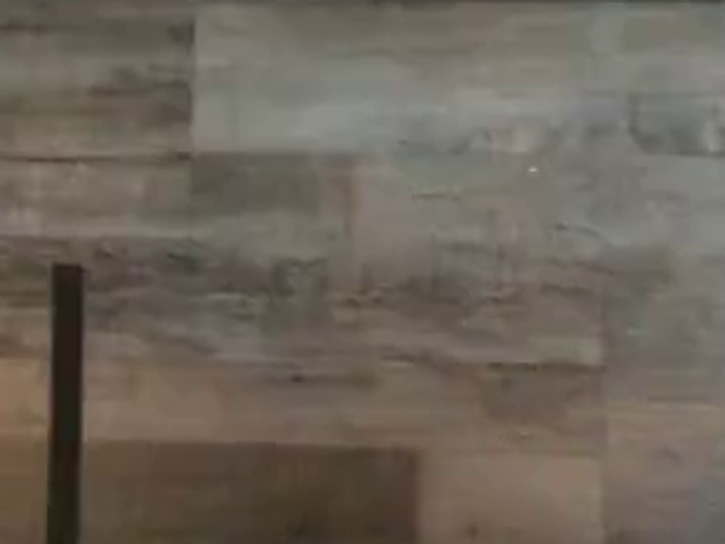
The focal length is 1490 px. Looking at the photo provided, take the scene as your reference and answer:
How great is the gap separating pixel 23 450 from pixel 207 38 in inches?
10.53

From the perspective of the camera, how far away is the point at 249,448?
2.881 feet

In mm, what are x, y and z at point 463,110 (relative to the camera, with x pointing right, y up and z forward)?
(61, 97, 893)

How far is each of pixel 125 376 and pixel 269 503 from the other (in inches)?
4.43

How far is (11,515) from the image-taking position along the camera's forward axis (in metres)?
0.881

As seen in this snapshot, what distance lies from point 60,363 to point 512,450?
0.270 meters

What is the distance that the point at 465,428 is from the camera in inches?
34.31

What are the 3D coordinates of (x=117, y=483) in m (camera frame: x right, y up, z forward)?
(-0.142, -0.122, 0.880)

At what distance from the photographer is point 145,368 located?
0.887m

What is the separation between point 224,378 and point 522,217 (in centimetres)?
20.0

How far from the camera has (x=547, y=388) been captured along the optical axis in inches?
34.30

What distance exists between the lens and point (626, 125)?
2.908 feet

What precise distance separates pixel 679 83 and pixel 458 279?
0.177 m

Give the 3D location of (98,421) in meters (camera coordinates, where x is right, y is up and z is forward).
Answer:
(-0.155, -0.087, 0.885)

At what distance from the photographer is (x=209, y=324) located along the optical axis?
0.887 m

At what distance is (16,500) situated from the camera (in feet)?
2.895

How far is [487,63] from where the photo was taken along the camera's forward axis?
896 millimetres

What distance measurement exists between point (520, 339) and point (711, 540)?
0.154 meters
